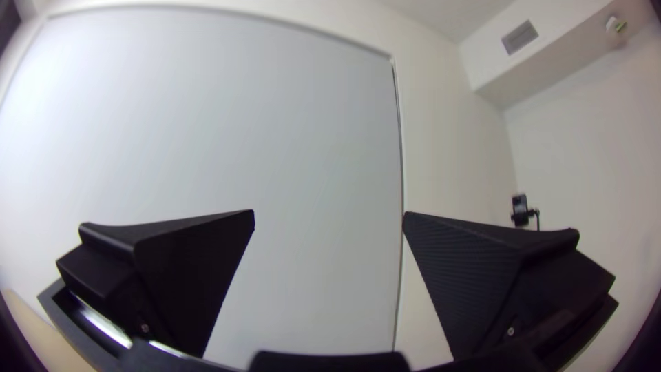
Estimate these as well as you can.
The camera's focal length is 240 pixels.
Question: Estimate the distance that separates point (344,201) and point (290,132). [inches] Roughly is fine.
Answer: 10

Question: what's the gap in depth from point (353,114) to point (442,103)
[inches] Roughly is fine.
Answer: 8

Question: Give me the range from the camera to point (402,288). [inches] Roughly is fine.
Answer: 25

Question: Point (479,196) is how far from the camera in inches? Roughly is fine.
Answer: 36

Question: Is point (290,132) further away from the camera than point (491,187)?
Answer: nope

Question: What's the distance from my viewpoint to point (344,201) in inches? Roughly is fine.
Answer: 26

